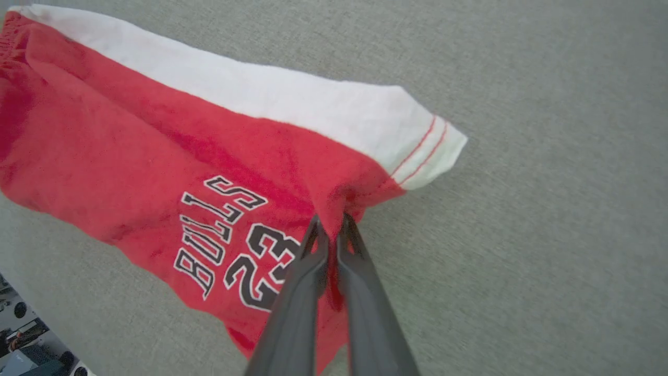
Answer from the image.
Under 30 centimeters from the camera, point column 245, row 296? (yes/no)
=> yes
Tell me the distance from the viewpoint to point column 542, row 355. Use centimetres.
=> 12.9 centimeters
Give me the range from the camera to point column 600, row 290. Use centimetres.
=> 13.1 centimeters
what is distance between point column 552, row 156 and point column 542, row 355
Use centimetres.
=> 11.0 centimeters
